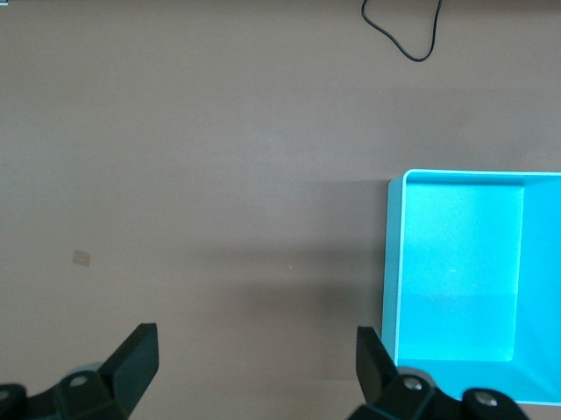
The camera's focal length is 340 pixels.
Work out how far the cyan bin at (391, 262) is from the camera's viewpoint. around 51.0 cm
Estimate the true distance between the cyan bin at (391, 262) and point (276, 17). around 42.3 cm
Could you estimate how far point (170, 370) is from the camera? around 57.1 cm
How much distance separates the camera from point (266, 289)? around 55.9 cm
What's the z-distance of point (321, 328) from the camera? around 56.0 cm
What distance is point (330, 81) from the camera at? around 53.7 cm
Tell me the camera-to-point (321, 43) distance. around 53.4 cm
